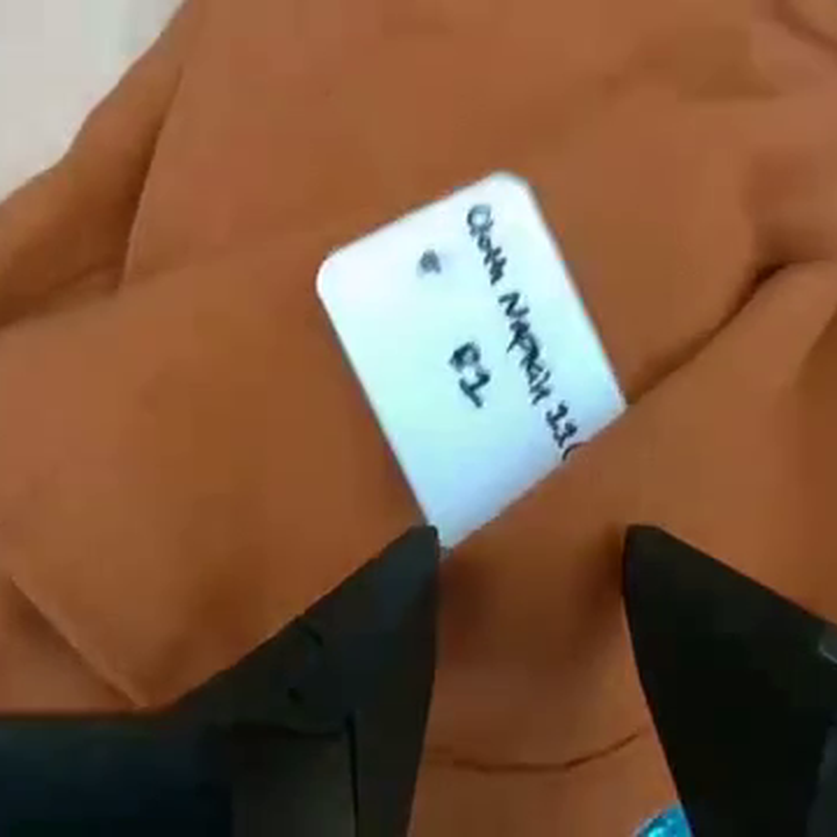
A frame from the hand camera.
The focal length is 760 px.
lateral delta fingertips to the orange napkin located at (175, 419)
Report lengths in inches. Left by 2.1 in
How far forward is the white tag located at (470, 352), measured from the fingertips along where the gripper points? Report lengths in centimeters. 1.7 cm
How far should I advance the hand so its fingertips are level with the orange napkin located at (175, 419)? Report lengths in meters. 0.013 m
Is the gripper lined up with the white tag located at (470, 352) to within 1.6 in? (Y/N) Y
